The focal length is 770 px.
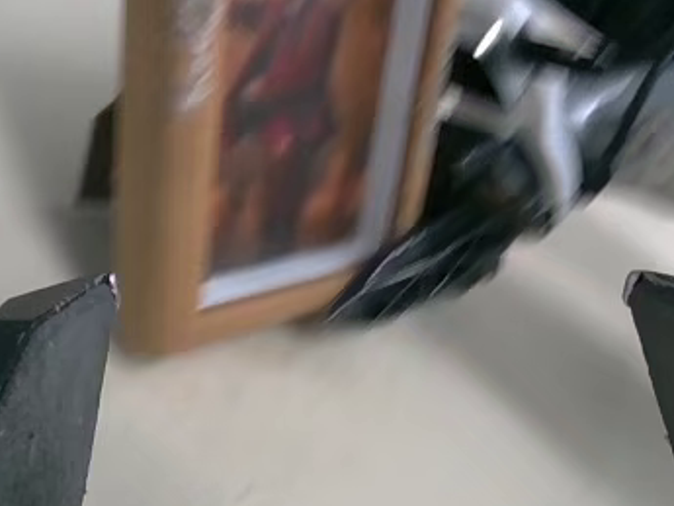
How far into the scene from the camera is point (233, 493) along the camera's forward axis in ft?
0.726

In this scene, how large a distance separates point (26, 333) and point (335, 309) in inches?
7.85

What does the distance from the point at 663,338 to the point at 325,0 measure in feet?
0.545

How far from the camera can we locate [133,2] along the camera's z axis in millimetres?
192

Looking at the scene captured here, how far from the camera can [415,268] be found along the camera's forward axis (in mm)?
284

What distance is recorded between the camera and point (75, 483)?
0.284 ft

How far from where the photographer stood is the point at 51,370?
3.09 inches

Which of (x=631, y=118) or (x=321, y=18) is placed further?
(x=631, y=118)

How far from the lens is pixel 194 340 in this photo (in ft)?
0.771

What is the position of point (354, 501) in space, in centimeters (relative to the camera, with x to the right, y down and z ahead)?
(0.5, 7.7, 23.9)

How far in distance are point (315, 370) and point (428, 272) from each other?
0.057m

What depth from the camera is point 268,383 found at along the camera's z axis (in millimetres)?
254

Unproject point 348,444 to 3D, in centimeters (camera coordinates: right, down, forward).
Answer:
(0.4, 6.3, 25.3)

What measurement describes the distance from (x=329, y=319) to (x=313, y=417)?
38mm

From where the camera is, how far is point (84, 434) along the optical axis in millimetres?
91

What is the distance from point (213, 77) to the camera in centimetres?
20.3

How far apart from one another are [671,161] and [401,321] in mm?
130

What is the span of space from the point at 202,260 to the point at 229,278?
0.056 ft

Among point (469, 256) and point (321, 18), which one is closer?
point (321, 18)

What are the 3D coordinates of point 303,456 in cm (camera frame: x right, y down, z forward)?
(-1.1, 6.4, 24.2)
